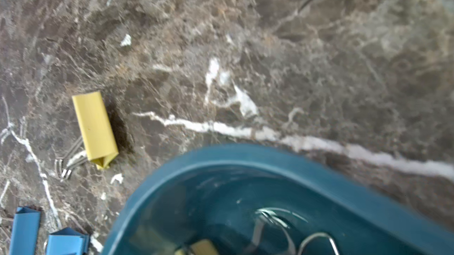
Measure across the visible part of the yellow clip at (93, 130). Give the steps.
Actual size ~ 2.0 cm
Endpoints: (81, 134), (110, 126)
Size in the image = sqrt((110 - 81)**2 + (134 - 126)**2) = 30 px
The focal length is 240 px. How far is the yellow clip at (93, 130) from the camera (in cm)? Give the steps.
Distance = focal length * actual size / size in the image = 240 * 2.0 / 30 = 16.0 cm
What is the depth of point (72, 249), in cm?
17.8
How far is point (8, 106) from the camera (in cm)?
27.6
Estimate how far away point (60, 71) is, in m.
0.230
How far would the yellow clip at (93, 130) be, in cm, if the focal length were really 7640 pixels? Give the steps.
Distance = focal length * actual size / size in the image = 7640 * 2.0 / 30 = 509.3 cm
